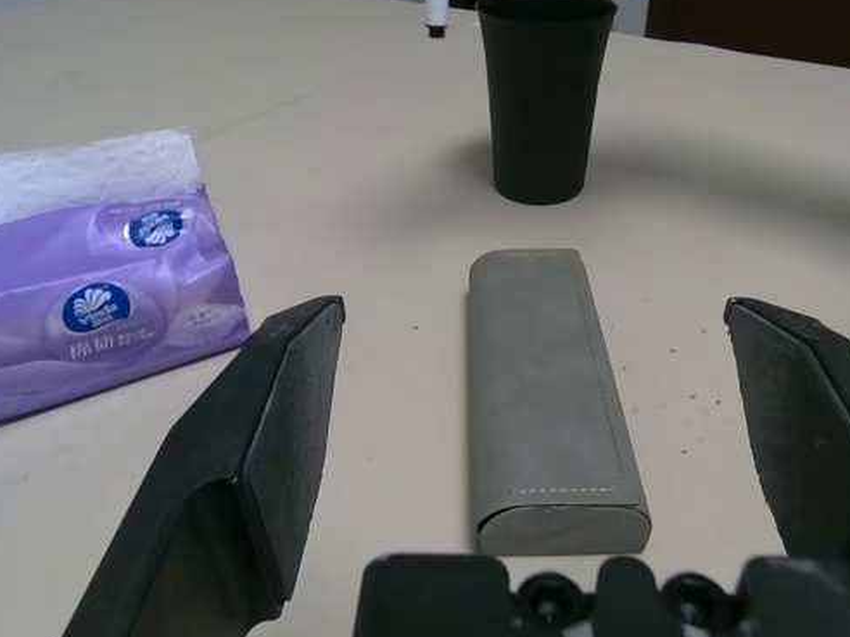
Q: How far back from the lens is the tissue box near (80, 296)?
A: 26.9 cm
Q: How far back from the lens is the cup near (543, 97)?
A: 38.9 cm
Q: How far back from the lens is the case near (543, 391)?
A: 25.9 cm
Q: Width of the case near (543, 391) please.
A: 5.8 cm
